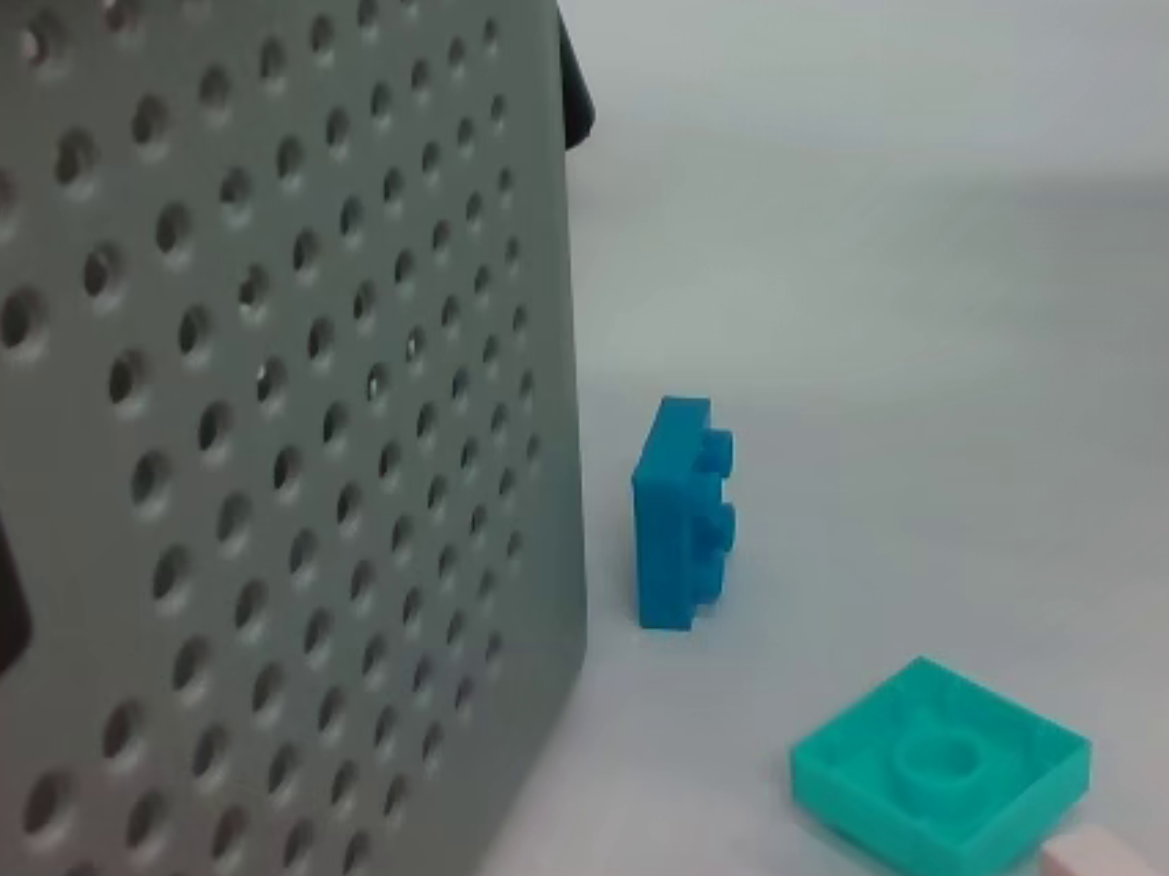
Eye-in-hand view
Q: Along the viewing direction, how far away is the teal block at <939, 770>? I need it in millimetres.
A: The depth is 245 millimetres.
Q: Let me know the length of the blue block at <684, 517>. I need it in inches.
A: 1.7 inches, roughly.
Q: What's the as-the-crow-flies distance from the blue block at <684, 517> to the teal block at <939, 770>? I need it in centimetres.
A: Approximately 6.7 centimetres.
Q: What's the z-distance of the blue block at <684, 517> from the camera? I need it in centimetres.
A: That's 29.2 centimetres.
